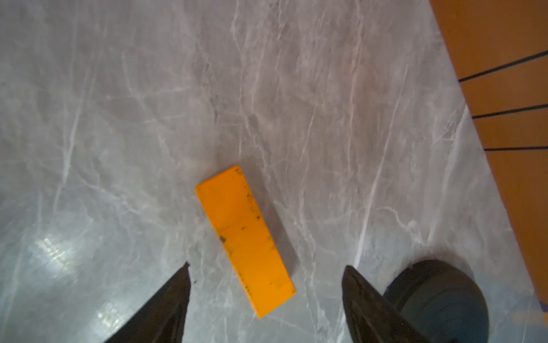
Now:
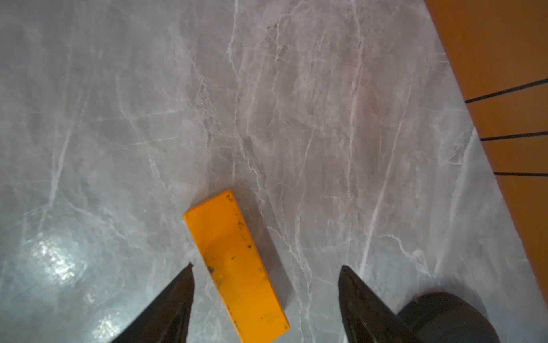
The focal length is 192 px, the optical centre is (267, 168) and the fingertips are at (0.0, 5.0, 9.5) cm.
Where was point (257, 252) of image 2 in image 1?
[265, 223]
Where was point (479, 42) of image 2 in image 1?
[473, 20]
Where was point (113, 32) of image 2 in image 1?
[117, 9]
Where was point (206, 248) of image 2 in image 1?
[218, 219]
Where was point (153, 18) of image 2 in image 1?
out of view
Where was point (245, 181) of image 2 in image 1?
[251, 158]
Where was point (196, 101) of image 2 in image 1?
[202, 80]
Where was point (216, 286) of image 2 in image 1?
[228, 255]
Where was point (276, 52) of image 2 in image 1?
[279, 30]
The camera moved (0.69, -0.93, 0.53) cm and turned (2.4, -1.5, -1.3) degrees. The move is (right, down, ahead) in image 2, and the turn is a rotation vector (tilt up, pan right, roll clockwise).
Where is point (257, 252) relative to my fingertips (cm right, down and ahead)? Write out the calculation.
Match in image 1: (265, 223)
Lens distortion: small
Corrected for the turn = (265, 223) rotated by (-2.4, 1.5, 1.3) degrees = (269, 232)
Disparity in y = 232 - 252 = -20 px
Pixels from centre = 232 - 168 = 64 px
Depth = (focal length · move down - pixels from centre · move ahead) / disparity = (192 · (-0.93) - 64 · 0.53) / (-20) = (-178.56 - 33.92) / (-20) = -212.48 / (-20) = 10.6 cm
Right of the camera ≈ -0.6 cm
Down from the camera ≈ 4.4 cm
From the fingertips = (right, down, depth) - fingertips = (-0.6, 4.4, 10.6) - (0.0, 5.0, 9.5) = (-0.6, -0.6, 1.1) cm
Is that point where the fingertips would close? maybe
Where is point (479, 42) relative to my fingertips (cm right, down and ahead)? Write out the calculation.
Match in image 1: (473, 20)
Lens distortion: small
Corrected for the turn = (473, 20) rotated by (-2.4, 1.5, 1.3) degrees = (481, 33)
Disparity in y = 33 - 42 = -9 px, too small to triangulate
Estimated depth ≈ 15.0 cm
Right of the camera ≈ 16.7 cm
Down from the camera ≈ -9.2 cm
From the fingertips = (right, down, depth) - fingertips = (16.7, -9.2, 15.0) - (0.0, 5.0, 9.5) = (16.7, -14.2, 5.5) cm
Is that point where the fingertips would close? no
